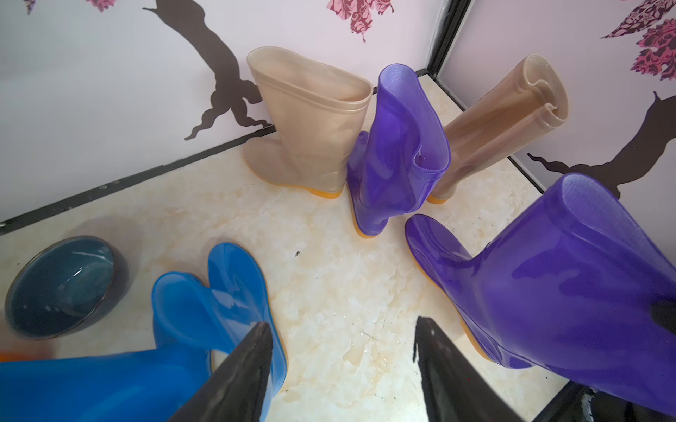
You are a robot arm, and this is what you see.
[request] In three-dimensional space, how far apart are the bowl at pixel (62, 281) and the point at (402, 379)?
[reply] approx 58.3 cm
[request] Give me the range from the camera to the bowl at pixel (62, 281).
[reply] I'd estimate 38.9 cm.
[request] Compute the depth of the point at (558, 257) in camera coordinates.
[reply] Its depth is about 18.7 cm.
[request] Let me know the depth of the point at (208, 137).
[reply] It's about 56.2 cm away.
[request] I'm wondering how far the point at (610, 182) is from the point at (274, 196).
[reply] 74.0 cm
